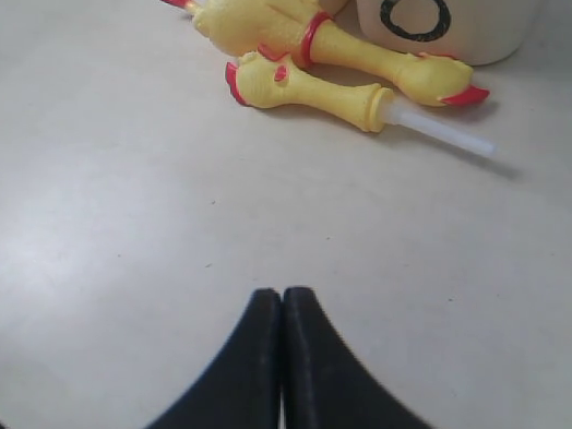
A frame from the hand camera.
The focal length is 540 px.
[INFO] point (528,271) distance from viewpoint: 37.4 centimetres
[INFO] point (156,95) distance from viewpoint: 54.8 centimetres
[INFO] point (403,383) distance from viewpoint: 34.7 centimetres
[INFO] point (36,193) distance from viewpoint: 49.8 centimetres
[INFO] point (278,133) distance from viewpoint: 48.7 centimetres
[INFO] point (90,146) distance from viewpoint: 52.2 centimetres
